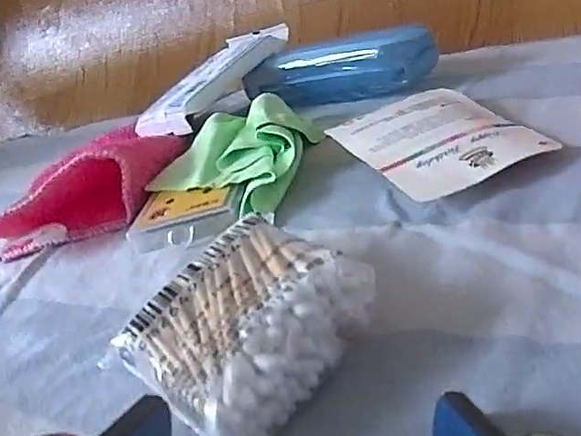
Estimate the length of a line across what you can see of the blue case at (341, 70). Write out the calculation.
Actual size: about 3.7 cm
Opposite edges: (335, 40), (348, 101)
Size in the image = sqrt((348 - 335)^2 + (101 - 40)^2) = 62 px
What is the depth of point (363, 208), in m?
0.27
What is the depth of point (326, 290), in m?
0.18
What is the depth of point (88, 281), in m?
0.31
